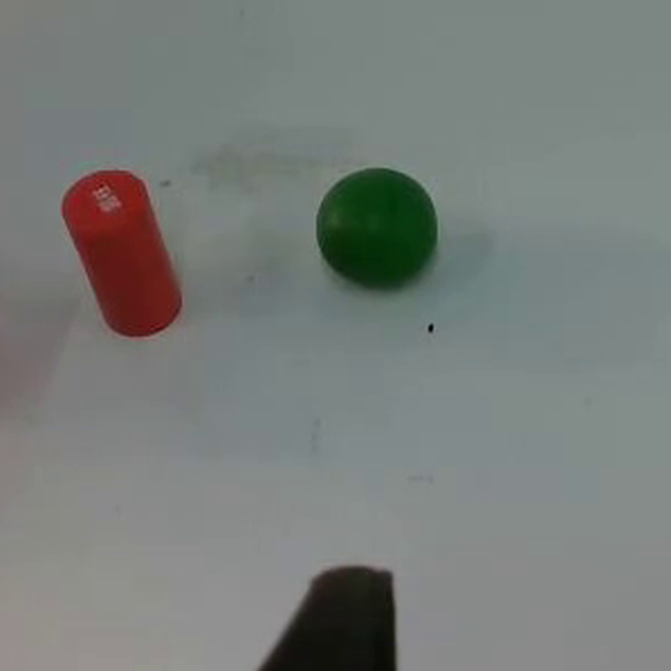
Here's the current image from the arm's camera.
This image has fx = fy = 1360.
To place the green ball at the red cylinder, which direction across the image would it travel, left or right?
left
Is the green ball too wide for the jaws at an opening of 0.02 metres? (yes/no)
yes
Fingers open to 0.058 metres. Is the red cylinder narrow enough for them? (yes/no)
yes
